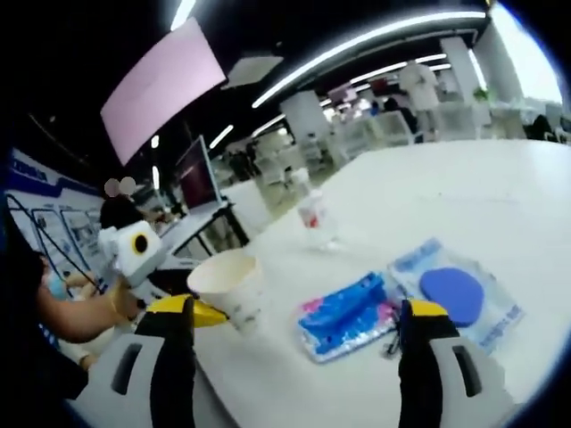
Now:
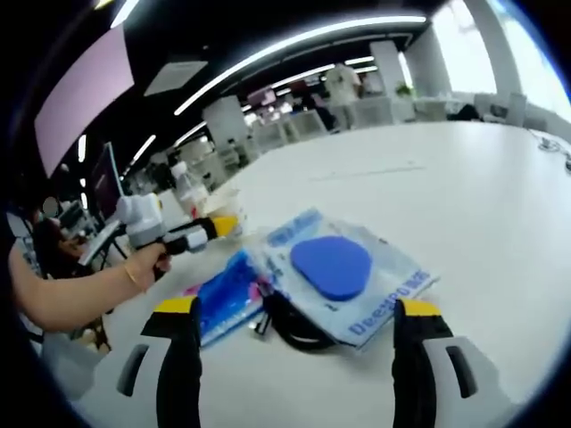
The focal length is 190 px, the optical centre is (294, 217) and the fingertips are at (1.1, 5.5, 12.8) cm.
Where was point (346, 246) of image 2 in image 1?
[465, 279]
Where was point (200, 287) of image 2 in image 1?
[323, 301]
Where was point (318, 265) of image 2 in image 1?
[444, 294]
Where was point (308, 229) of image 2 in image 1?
[430, 258]
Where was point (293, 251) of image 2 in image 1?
[422, 278]
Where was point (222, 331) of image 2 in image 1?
[349, 348]
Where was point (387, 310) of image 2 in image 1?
[495, 337]
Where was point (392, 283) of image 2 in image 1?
[497, 314]
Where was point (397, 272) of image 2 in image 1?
[501, 305]
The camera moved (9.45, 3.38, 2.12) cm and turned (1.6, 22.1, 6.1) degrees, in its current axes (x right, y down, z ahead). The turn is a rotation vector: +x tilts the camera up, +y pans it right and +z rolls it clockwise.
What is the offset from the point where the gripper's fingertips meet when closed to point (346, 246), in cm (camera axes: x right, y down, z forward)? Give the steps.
Match in image 1: (465, 279)
Lens distortion: too large to triangulate
Depth by eye ~ 20.4 cm
Right of the camera ~ 5.8 cm
Down from the camera ~ 3.2 cm
From the fingertips = (right, down, depth) - fingertips = (5.8, 3.2, 20.4) - (1.1, 5.5, 12.8) = (4.7, -2.3, 7.6) cm
If I closed now, would that point be between the fingertips? no
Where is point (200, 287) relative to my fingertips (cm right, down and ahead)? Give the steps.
Match in image 1: (323, 301)
Lens distortion: too large to triangulate
Depth by eye ~ 25.0 cm
Right of the camera ~ -14.3 cm
Down from the camera ~ 10.7 cm
From the fingertips = (right, down, depth) - fingertips = (-14.3, 10.7, 25.0) - (1.1, 5.5, 12.8) = (-15.4, 5.2, 12.2) cm
If I closed now, would that point be between the fingertips? no
